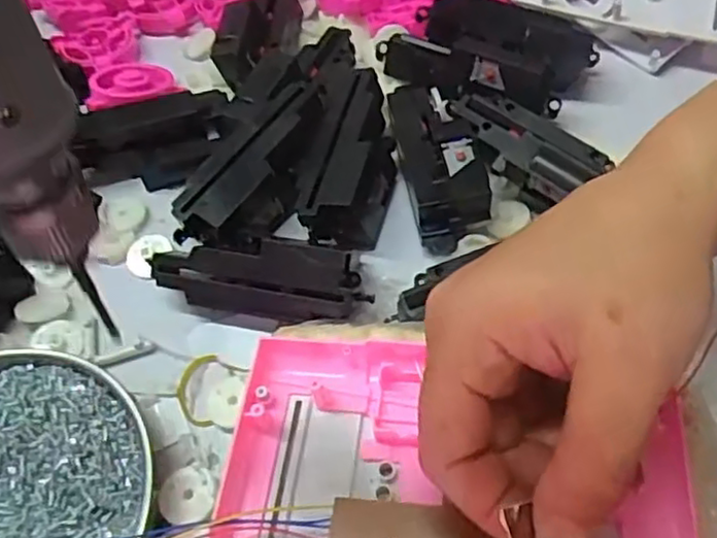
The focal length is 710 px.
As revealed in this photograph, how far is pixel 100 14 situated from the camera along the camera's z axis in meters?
0.47

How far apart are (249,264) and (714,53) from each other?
1.002 feet

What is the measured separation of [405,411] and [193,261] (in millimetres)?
123

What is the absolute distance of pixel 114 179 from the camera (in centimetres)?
40.3

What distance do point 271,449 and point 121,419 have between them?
7.2cm

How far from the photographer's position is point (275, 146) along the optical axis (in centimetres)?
35.3

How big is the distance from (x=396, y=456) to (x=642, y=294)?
0.398ft

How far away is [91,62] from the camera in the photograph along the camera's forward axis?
451mm

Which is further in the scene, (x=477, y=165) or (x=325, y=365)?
(x=477, y=165)

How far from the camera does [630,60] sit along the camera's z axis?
0.42m

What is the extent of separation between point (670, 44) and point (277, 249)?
270 millimetres

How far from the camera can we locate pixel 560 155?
1.115 feet

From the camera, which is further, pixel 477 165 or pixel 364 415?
pixel 477 165

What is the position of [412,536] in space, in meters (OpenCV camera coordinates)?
(0.019, 0.091, 0.246)

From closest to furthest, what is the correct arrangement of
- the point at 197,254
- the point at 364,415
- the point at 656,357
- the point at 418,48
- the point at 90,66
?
1. the point at 656,357
2. the point at 364,415
3. the point at 197,254
4. the point at 418,48
5. the point at 90,66

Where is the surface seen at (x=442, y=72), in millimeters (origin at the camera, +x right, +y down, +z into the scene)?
(47, -110, 389)

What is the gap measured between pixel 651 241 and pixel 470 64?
0.21 metres

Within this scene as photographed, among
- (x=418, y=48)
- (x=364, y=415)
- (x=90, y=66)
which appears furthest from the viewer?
(x=90, y=66)

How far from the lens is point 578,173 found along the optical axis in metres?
0.34

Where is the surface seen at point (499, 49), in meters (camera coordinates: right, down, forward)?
(0.077, -0.119, 0.377)

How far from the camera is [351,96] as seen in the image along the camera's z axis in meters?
0.37

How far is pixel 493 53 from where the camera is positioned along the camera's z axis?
373 mm

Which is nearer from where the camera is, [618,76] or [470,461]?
[470,461]
